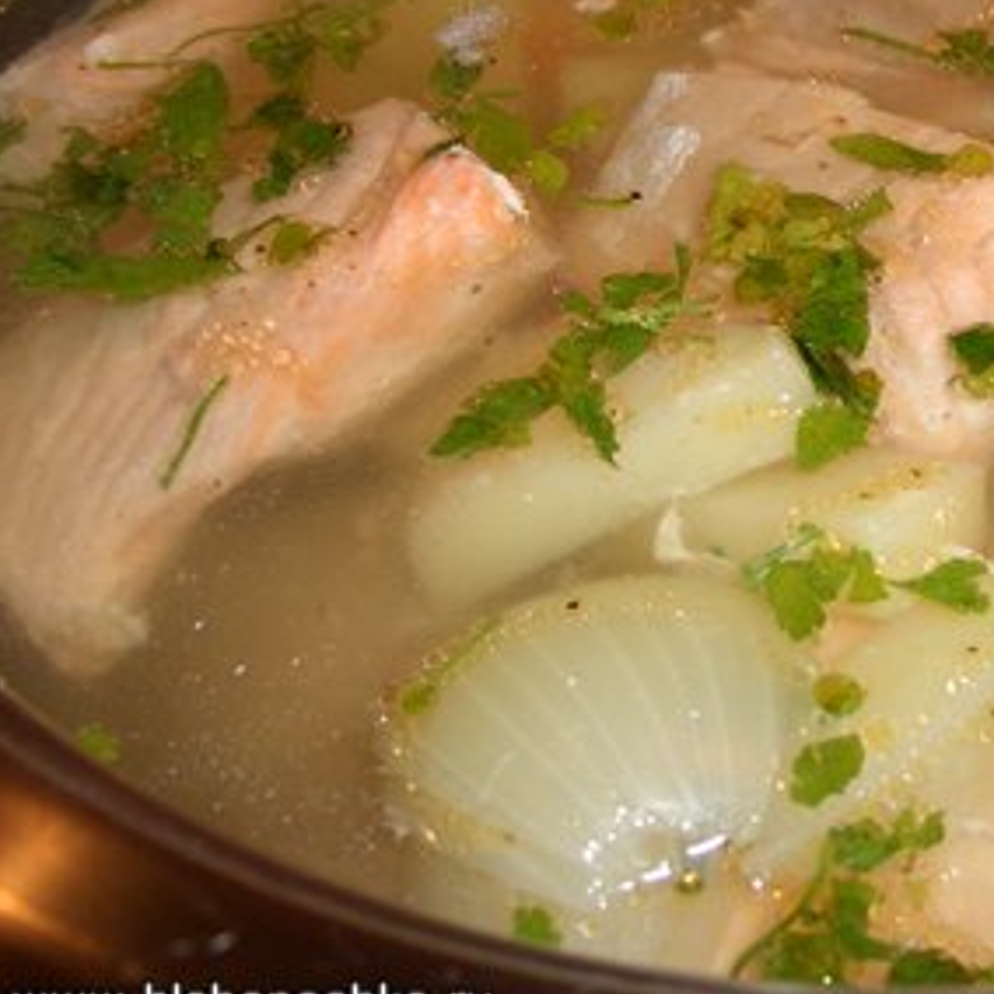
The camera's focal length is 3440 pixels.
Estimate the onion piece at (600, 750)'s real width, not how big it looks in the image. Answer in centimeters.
4.4 cm.
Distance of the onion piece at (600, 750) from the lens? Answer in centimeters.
35.5 cm.
